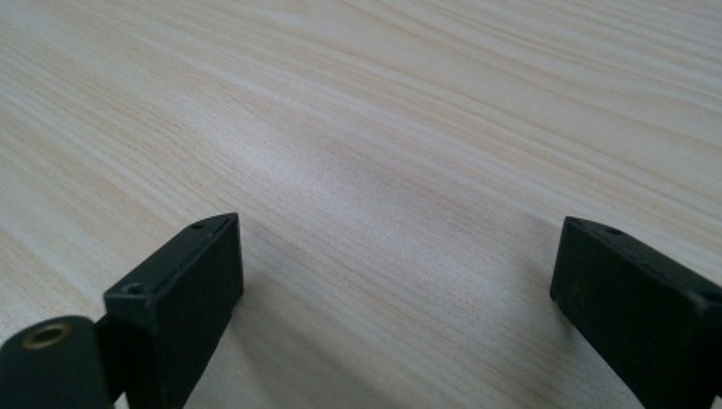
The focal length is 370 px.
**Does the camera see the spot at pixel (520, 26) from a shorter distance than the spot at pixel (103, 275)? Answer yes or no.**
No

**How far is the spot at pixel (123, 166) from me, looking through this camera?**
Around 12.8 centimeters

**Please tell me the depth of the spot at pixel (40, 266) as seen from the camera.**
Around 11.2 centimeters

